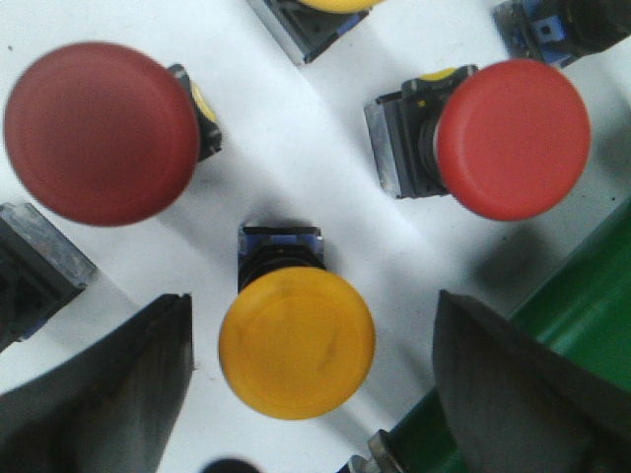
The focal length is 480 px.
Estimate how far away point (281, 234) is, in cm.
16.4
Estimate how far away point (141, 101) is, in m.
0.101
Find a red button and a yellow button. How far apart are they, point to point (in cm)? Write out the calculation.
Red button: pixel (102, 135), depth ~ 10.0 cm
Yellow button: pixel (297, 337), depth ~ 11.6 cm
Difference in the image plane ~ 6.0 cm
Depth difference = 11.6 - 10.0 = 1.6 cm
Distance = sqrt(difference in the image plane**2 + depth difference**2) = sqrt(6.0**2 + 1.6**2) = 6.2 cm
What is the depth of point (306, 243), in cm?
16.3
